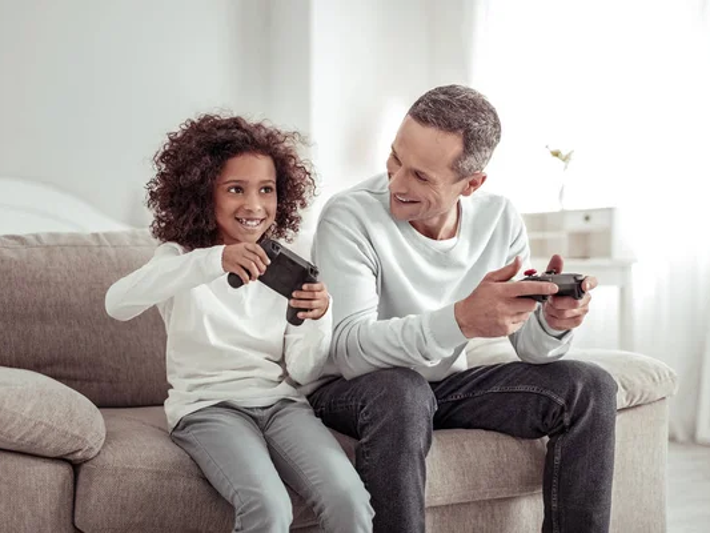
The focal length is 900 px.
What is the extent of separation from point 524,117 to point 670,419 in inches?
58.7

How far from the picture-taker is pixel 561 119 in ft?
12.9

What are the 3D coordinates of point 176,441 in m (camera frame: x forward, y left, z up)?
(1.51, 0.30, -0.30)

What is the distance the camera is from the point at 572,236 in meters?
3.74

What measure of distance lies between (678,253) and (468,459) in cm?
214

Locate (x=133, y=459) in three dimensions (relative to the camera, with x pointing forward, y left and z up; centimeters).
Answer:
(143, 35, -31)

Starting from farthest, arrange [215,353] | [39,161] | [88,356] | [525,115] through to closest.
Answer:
[525,115] → [39,161] → [88,356] → [215,353]

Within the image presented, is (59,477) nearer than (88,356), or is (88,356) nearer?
(59,477)

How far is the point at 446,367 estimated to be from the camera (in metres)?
1.71

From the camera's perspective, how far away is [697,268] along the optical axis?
3.38m

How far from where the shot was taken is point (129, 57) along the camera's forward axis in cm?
371

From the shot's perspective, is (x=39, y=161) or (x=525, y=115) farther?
(x=525, y=115)

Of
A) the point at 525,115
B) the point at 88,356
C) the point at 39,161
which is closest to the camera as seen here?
the point at 88,356

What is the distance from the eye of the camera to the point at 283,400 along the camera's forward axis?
5.19 ft

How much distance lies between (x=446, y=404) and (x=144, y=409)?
65 cm

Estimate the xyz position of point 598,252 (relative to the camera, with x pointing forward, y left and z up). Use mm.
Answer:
(3605, -976, 56)

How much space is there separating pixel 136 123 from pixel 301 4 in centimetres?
95

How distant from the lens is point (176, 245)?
165 centimetres

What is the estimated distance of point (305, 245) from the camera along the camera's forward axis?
7.28 feet

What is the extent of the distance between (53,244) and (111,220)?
1535 mm

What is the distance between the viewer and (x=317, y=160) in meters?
4.13

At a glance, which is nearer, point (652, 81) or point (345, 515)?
point (345, 515)

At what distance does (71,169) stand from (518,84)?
2.00 m
